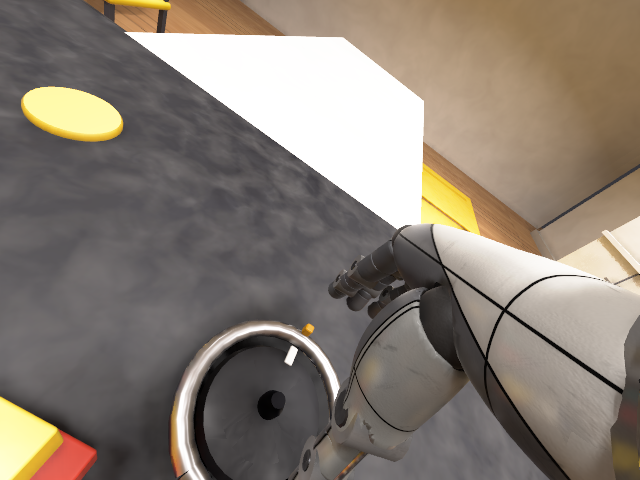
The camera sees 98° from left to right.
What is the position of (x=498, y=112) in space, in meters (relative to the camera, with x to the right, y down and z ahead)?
(2.633, -1.880, 4.078)

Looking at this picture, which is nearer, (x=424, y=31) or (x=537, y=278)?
(x=537, y=278)

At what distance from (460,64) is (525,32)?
0.760 metres

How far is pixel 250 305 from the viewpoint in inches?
11.73

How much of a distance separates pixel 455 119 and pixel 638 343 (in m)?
5.079

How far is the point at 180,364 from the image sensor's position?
0.761 feet

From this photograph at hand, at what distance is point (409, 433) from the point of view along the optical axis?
0.089 m

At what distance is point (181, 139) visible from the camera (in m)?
0.407

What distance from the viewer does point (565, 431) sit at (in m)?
0.046

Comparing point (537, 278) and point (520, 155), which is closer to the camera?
point (537, 278)

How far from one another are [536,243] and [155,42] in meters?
5.116

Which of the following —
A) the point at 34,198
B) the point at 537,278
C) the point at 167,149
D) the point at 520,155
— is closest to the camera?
the point at 537,278

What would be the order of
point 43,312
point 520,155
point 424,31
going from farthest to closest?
point 520,155, point 424,31, point 43,312

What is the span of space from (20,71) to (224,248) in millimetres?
331

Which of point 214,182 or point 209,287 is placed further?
point 214,182

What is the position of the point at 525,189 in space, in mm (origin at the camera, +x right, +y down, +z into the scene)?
(3383, -831, 4551)

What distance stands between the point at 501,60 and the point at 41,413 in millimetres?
5113

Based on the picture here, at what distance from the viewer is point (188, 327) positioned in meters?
0.253

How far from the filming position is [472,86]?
3996 mm

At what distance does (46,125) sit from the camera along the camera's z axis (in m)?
0.300

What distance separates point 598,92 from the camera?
143.25 inches

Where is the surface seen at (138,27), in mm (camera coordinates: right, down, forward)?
(-1414, -1655, 2154)

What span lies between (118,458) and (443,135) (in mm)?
5118
